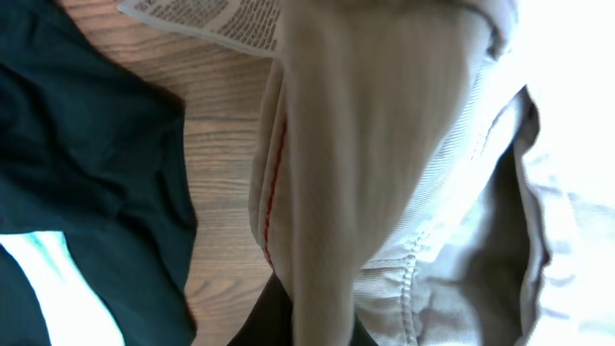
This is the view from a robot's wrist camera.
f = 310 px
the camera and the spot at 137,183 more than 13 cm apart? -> Yes
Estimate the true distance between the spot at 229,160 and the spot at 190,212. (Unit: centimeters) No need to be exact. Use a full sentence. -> A straight line from the spot at 229,160 to the spot at 190,212 would be 6 cm long.
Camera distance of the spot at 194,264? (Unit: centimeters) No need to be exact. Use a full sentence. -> The spot at 194,264 has a depth from the camera of 29 cm.
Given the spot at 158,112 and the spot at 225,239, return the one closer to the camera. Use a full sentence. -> When the spot at 158,112 and the spot at 225,239 are compared by distance to the camera, the closer is the spot at 158,112.
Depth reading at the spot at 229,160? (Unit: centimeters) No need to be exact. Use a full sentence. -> The z-distance from the camera to the spot at 229,160 is 24 cm.
